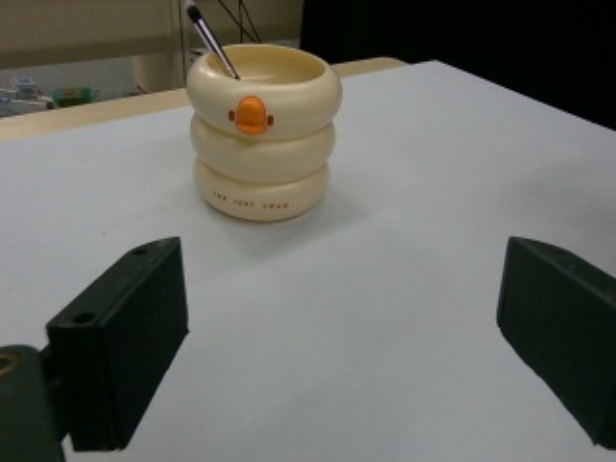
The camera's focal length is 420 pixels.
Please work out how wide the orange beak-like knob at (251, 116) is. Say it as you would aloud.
Two centimetres
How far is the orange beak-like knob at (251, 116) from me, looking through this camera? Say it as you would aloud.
Twenty-four centimetres
